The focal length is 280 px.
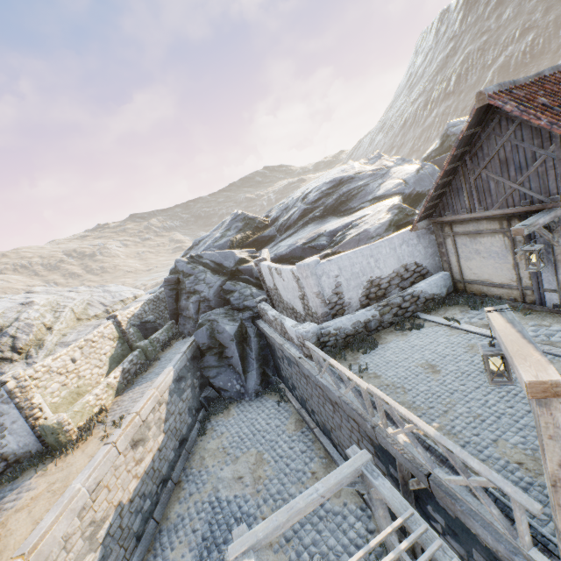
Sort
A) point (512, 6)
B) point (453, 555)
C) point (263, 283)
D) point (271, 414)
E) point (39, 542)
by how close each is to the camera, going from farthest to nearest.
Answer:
point (512, 6), point (263, 283), point (271, 414), point (39, 542), point (453, 555)

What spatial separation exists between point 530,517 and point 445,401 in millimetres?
2430

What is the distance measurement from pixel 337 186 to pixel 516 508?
2365cm

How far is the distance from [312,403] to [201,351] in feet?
27.5

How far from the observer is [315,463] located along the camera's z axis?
9.83 metres

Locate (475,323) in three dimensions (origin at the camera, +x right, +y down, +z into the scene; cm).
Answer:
(594, 129, 854)

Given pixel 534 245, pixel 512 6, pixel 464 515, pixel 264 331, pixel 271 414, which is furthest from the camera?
pixel 512 6

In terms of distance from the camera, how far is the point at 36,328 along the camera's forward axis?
1716cm

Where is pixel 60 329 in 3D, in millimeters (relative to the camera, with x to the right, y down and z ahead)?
(-14221, 3138, 18094)

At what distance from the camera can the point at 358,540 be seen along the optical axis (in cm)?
725

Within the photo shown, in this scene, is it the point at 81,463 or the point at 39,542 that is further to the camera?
the point at 81,463

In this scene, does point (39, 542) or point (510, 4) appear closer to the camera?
point (39, 542)

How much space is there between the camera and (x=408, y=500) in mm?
5926

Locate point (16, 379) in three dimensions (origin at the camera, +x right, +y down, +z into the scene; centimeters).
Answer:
(-949, 354, 1007)

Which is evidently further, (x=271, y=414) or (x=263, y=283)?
(x=263, y=283)

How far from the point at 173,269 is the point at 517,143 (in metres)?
19.3

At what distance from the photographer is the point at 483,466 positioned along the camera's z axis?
3672 mm

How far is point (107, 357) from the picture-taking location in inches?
566

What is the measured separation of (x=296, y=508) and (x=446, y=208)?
9157 millimetres

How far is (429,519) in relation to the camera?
5582 mm

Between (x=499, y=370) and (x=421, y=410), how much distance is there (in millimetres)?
3075

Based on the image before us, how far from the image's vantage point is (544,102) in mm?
6055

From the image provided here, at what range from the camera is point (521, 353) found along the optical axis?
9.18 ft
